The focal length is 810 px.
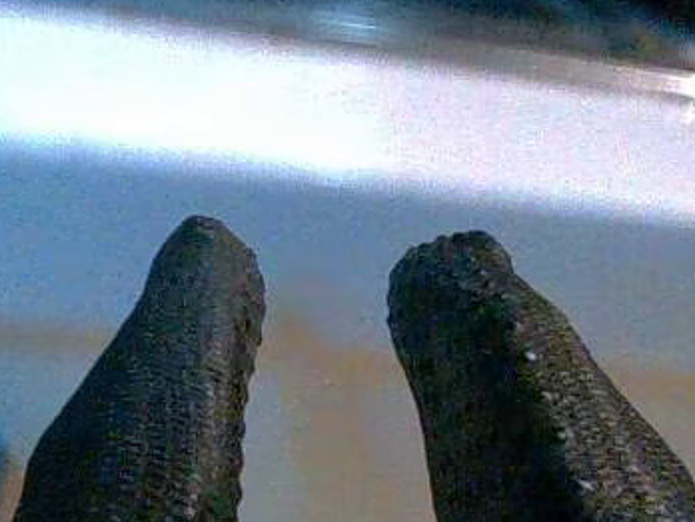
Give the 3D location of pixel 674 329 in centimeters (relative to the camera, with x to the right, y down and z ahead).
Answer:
(6.5, 1.3, 16.7)

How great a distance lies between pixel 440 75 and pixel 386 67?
0.52 inches

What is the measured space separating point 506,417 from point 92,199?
0.08 meters

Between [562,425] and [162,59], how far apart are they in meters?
0.12

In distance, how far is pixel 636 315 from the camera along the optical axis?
0.531ft

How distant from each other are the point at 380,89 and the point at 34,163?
79 millimetres

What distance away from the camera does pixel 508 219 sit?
14.5 centimetres

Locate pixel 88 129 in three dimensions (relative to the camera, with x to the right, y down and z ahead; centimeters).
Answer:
(-4.4, -2.2, 13.1)

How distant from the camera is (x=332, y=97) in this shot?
0.537ft

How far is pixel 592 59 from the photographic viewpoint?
214mm

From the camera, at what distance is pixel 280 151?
0.14m

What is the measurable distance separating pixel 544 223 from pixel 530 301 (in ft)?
0.22

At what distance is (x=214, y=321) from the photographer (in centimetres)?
7.6

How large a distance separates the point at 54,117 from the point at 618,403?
0.332 feet

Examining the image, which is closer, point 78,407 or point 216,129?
point 78,407

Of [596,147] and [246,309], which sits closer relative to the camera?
[246,309]

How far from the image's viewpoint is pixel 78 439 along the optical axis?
0.07 metres

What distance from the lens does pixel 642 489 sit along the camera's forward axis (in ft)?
0.21

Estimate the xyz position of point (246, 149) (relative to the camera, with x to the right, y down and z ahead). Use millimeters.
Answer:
(-18, -19, 137)

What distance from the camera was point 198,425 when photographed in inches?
2.59

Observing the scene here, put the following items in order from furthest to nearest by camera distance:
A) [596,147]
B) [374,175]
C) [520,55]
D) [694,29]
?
[694,29] → [520,55] → [596,147] → [374,175]

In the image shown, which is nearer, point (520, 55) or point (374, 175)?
point (374, 175)

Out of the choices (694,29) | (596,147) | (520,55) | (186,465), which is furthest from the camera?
(694,29)
